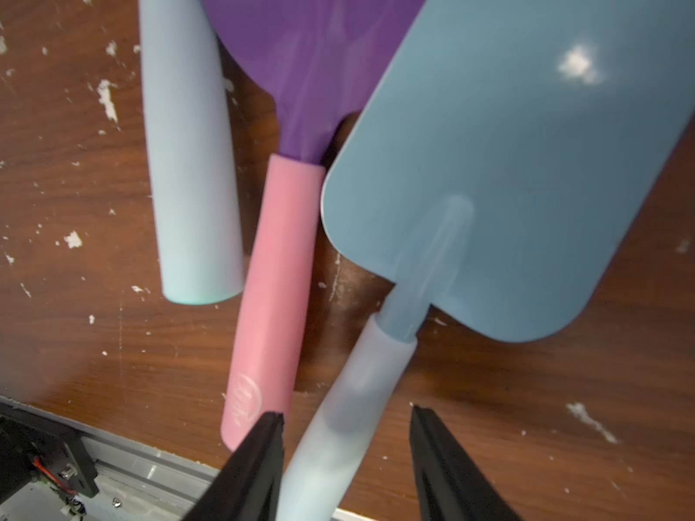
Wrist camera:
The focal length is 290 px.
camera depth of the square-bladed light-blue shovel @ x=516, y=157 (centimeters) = 7.8
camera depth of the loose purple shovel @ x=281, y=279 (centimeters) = 9.6
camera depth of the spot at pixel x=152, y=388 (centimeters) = 18.0
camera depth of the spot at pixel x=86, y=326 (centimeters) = 18.9
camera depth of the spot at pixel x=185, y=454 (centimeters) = 18.7
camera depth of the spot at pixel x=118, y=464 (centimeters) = 23.0
